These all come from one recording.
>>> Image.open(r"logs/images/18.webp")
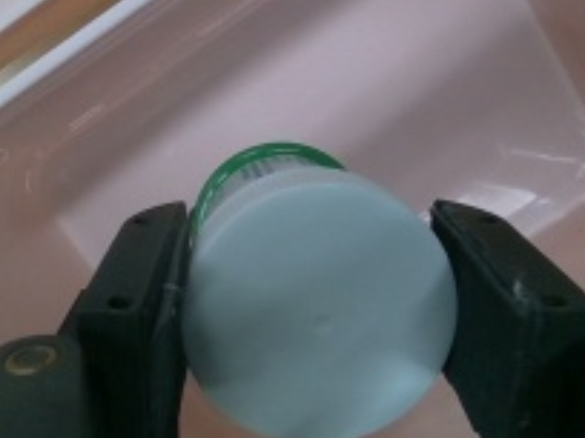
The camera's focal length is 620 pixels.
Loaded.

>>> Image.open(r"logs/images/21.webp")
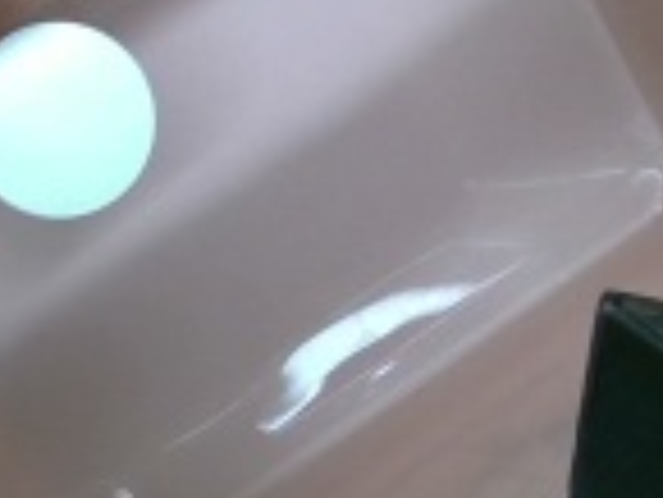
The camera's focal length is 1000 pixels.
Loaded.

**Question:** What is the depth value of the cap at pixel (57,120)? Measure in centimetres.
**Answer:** 19.7

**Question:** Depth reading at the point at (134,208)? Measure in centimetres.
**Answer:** 25.8

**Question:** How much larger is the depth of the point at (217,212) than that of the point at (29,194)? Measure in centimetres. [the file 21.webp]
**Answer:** 7.1

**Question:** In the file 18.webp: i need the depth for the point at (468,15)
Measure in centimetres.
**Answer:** 24.9

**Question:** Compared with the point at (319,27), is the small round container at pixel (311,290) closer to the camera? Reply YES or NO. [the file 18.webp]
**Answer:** YES

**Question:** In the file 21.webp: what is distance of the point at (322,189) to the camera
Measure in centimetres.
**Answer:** 27.7

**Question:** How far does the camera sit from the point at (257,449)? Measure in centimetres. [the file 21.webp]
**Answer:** 27.7

